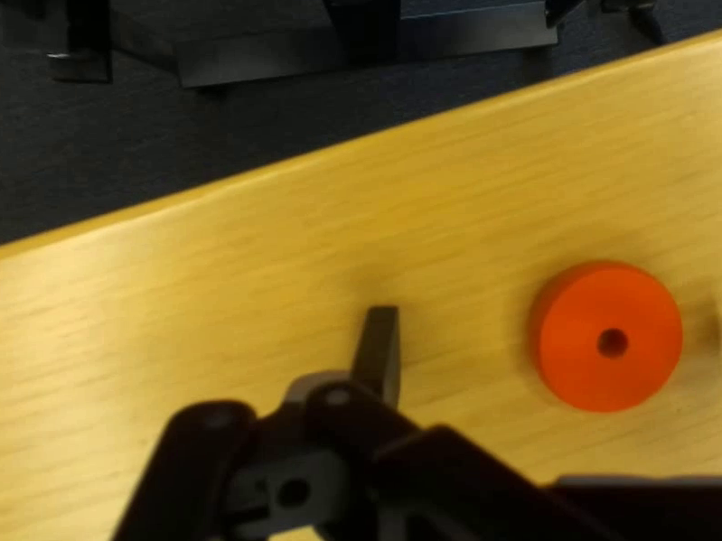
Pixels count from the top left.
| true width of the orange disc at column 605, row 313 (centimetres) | 4 |
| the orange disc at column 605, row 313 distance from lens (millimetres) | 158 |
